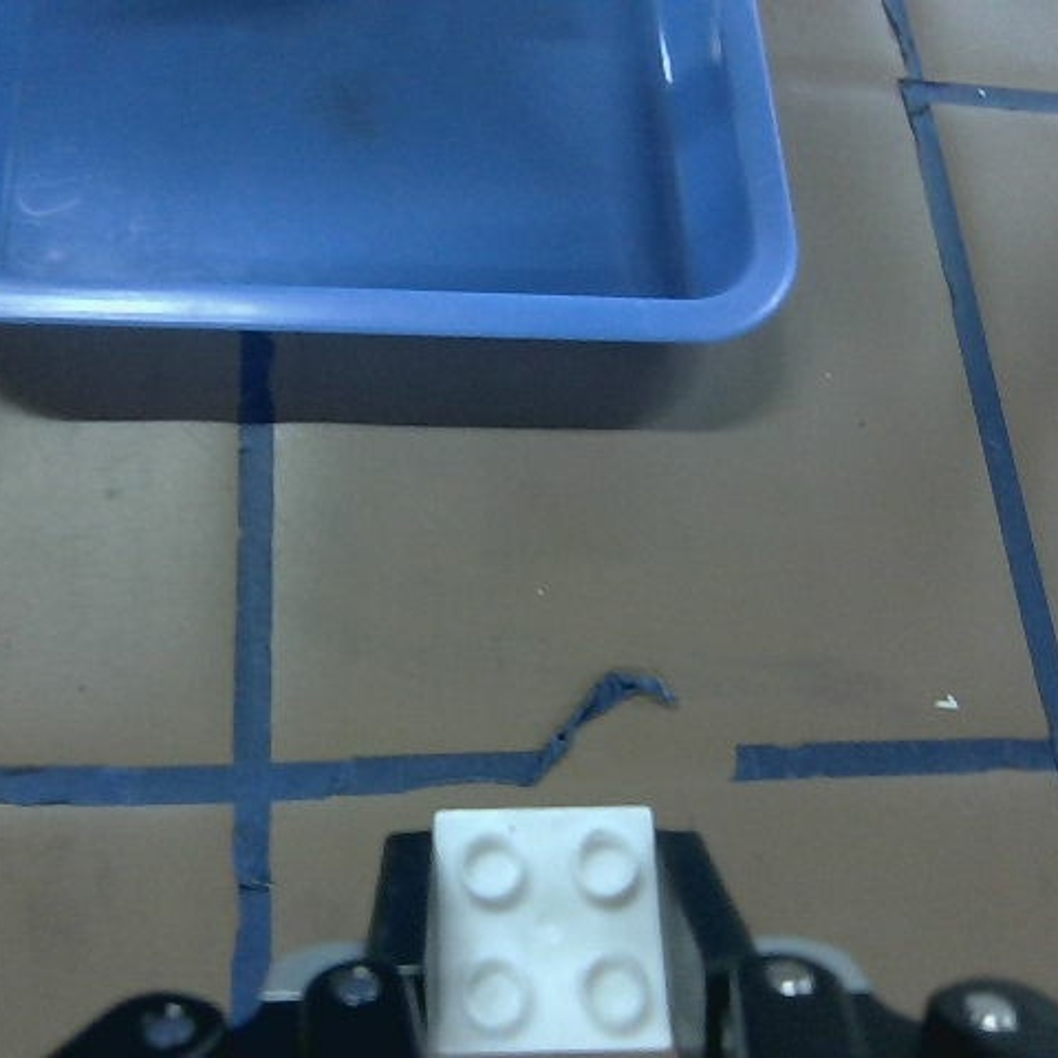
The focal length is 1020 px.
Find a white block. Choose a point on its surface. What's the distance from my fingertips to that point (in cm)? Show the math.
Where the fingertips would meet: pixel (545, 905), depth ~ 16.0 cm
White block: pixel (543, 904), depth ~ 14.3 cm
Ahead = object depth - fingertip depth = 14.3 - 16.0 = -1.7 cm
Right of the fingertips ~ -0.1 cm
Down from the fingertips ~ -0.6 cm
Total distance = sqrt(ahead**2 + right**2 + down**2) = sqrt((-1.7)**2 + (-0.1)**2 + (-0.6)**2) = 1.8 cm
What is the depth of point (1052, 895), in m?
0.290
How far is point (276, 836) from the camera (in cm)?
26.9
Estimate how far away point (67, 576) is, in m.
0.284
